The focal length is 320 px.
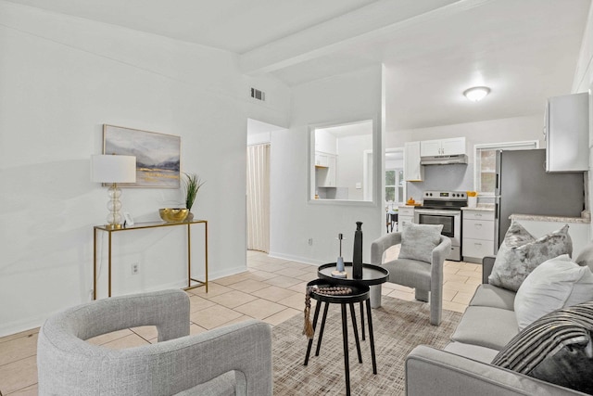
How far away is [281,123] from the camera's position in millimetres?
5168

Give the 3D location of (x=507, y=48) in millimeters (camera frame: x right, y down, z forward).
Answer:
(2403, -1700, 3658)

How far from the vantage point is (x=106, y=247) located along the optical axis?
10.5ft

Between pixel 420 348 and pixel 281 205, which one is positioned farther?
pixel 281 205

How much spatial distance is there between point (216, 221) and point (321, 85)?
2.58 meters

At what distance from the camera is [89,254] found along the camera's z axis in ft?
10.2

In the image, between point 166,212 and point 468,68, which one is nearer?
point 166,212

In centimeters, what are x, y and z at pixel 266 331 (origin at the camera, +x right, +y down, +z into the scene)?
(-11, 50, 120)

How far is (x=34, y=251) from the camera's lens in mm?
2770

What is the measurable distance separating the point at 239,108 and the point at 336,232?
227 centimetres

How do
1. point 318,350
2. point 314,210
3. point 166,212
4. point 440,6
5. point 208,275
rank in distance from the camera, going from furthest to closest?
point 314,210, point 208,275, point 166,212, point 440,6, point 318,350

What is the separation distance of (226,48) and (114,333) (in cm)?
344

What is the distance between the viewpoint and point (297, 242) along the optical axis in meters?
5.23

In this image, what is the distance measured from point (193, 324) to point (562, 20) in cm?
453

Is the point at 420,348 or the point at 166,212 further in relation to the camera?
the point at 166,212

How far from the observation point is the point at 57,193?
114 inches

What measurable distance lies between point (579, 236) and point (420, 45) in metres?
2.70

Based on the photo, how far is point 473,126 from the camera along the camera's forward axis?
6.04m

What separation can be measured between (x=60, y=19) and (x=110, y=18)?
403 millimetres

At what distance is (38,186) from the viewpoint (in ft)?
9.09

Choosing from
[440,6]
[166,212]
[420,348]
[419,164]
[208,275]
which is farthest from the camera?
[419,164]

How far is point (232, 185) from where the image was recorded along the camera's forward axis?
442 centimetres

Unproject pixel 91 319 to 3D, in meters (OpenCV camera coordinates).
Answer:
(-0.81, 0.48, 1.26)
